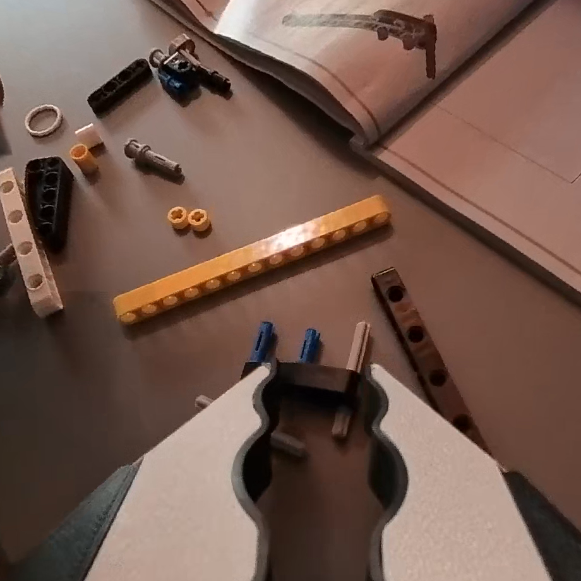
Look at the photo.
Question: i need the depth for pixel (244,263)
Answer in cm. Leave out the unit.
Answer: 18.6

Question: Please determine how far apart pixel (11,267) and pixel (428,7) are. Answer in cm. Leave out the unit.
Answer: 18.5

Question: Along the viewing direction, how far away is pixel (394,400) in cm? Leave out the unit.
Answer: 10.9

Question: Please estimate how far pixel (449,429) lies from pixel (141,448). Answer in cm. Leave out the unit.
Answer: 10.7

